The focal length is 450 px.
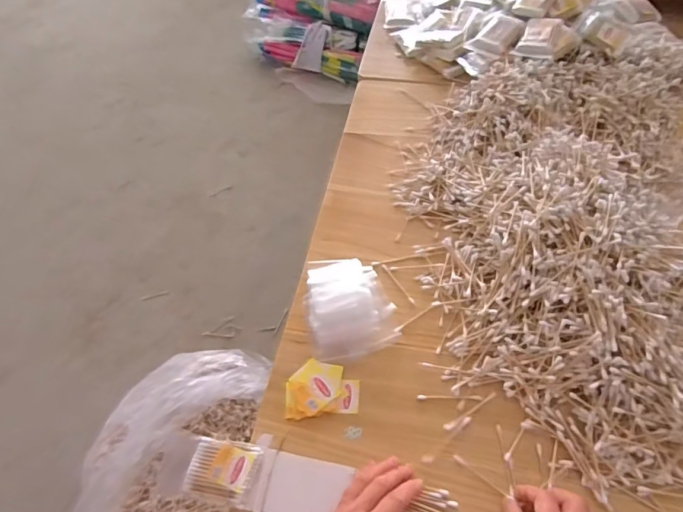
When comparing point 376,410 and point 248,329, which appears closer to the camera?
point 376,410

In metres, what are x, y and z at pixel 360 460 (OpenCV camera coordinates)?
(0.020, 0.216, 0.472)

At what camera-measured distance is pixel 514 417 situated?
1.548ft

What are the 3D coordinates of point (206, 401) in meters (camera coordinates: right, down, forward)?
(-0.257, 0.276, 0.847)

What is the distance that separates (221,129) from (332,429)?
3.981 feet

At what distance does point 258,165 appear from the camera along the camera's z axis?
1.490 m

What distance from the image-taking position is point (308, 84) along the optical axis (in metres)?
1.659

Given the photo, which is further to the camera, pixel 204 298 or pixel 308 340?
pixel 204 298

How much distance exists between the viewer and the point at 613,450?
1.445ft

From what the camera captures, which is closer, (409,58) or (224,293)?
(409,58)

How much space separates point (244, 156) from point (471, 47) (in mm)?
915

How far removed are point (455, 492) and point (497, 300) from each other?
20.9 cm

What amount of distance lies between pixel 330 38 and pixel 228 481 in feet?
4.739

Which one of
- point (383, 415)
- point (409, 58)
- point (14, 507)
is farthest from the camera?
point (14, 507)

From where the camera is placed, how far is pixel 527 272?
20.08 inches

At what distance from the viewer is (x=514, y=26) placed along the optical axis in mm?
727

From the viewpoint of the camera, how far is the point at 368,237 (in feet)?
2.030

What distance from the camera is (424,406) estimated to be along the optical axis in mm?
491

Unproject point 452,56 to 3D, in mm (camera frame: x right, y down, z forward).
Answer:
(187, -339, 756)

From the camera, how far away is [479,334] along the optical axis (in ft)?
1.695

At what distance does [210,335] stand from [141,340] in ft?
0.544

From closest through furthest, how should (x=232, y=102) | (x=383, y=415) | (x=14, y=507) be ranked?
1. (x=383, y=415)
2. (x=14, y=507)
3. (x=232, y=102)

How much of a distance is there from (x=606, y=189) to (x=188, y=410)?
77.1cm
